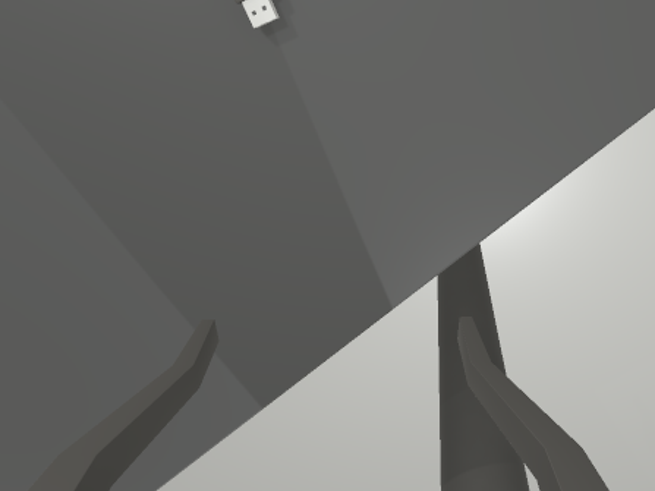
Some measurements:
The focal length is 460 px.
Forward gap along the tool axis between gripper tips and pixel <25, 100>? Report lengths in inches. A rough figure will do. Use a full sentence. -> Depth-wise, along the approach, pixel <25, 100> lies in front of the fingers by 5 inches.
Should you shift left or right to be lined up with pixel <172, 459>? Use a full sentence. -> In the photo, pixel <172, 459> is found to the left of the gripper.
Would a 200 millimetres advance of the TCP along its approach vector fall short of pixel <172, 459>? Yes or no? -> No
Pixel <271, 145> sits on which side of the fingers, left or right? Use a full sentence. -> To line up with pixel <271, 145>, the gripper must shift left.
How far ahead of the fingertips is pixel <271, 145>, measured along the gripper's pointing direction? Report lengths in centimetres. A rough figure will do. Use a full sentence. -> Counting only the direction the gripper points, pixel <271, 145> is ahead of the jaw tips by 11 centimetres.
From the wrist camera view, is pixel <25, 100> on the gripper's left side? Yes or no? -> Yes
